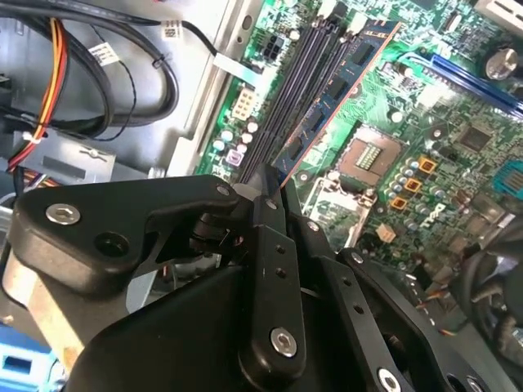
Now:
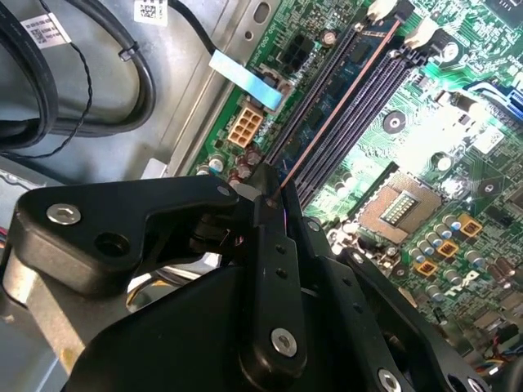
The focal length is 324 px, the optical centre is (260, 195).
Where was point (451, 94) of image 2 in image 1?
[392, 63]
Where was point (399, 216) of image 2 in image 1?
[370, 163]
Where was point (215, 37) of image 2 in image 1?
[217, 44]
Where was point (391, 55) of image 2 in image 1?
[341, 41]
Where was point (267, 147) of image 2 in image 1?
[262, 119]
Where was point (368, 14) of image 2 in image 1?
[318, 15]
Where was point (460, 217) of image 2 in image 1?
[419, 159]
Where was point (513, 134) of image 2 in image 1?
[447, 88]
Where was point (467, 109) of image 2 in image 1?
[403, 73]
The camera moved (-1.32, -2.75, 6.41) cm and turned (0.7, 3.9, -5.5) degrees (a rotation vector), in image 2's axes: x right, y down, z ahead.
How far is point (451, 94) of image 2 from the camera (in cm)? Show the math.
Same point in image 1: (392, 63)
Lens distortion: small
Without the rotation = (392, 63) rotated by (-0.7, -3.9, 5.5) degrees = (378, 83)
Parallax in x = 378 - 451 = -73 px
Pixels from centre = 378 - 260 = 118 px
Depth = (focal length * move right - pixels from centre * move ahead) / parallax = (324 * (-1.32) - 118 * 6.41) / (-73) = (-427.68 - 756.38) / (-73) = -1184.06 / (-73) = 16.2 cm
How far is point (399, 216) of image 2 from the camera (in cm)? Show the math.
Same point in image 1: (370, 163)
Lens distortion: small
Without the rotation = (370, 163) rotated by (-0.7, -3.9, 5.5) degrees = (348, 177)
Parallax in x = 348 - 399 = -51 px
Pixels from centre = 348 - 260 = 88 px
Depth = (focal length * move right - pixels from centre * move ahead) / parallax = (324 * (-1.32) - 88 * 6.41) / (-51) = (-427.68 - 564.08) / (-51) = -991.76 / (-51) = 19.4 cm
